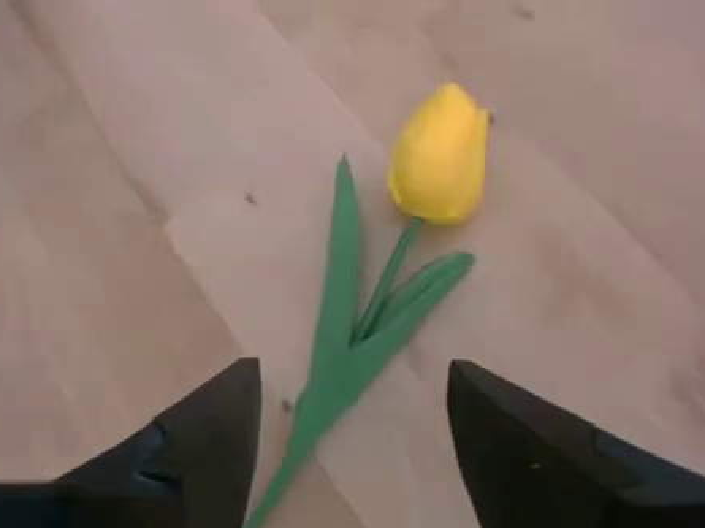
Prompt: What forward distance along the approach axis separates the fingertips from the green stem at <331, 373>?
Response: 6.4 cm

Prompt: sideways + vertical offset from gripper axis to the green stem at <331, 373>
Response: 0.3 cm to the left and 3.7 cm down

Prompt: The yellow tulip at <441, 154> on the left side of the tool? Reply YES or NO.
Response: NO

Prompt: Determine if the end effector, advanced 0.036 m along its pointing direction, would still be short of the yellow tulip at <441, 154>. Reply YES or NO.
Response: YES

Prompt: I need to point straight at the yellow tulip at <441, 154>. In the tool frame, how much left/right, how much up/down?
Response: 3.4 cm to the right and 3.7 cm up

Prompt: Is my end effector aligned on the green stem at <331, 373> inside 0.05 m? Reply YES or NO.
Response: YES

